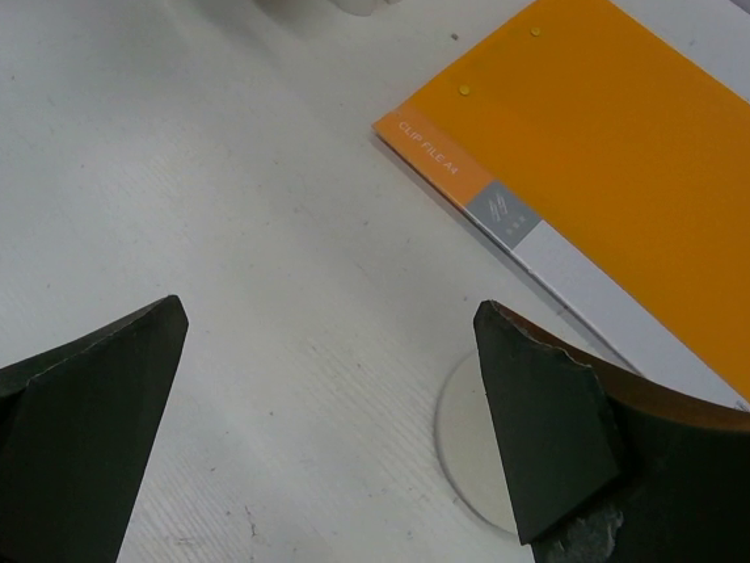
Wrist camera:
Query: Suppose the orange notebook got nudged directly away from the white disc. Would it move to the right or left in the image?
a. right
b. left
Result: a
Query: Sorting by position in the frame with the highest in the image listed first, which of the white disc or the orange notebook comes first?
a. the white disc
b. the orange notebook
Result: b
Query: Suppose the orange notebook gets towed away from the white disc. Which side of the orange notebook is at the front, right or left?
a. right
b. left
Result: a
